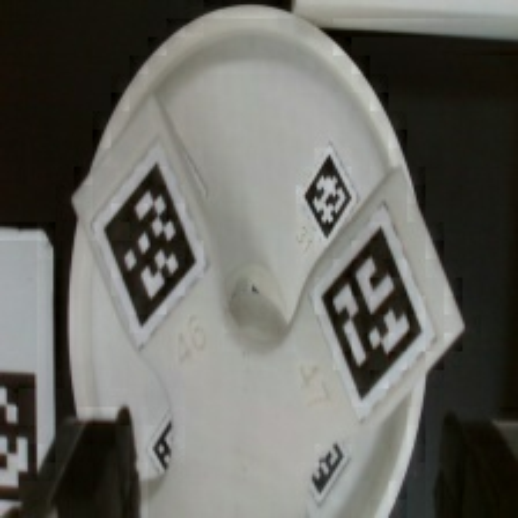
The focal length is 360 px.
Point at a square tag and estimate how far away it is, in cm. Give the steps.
Position in the image: (151, 250)
Endpoints: (104, 263), (192, 228)
Apparent size = sqrt((192 - 104)^2 + (263 - 228)^2) = 95 px
Actual size: about 2.7 cm
Depth = focal length * actual size / apparent size = 360 * 2.7 / 95 = 10.2 cm
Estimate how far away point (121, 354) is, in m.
0.22
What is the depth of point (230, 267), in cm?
21.9
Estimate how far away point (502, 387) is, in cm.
23.1
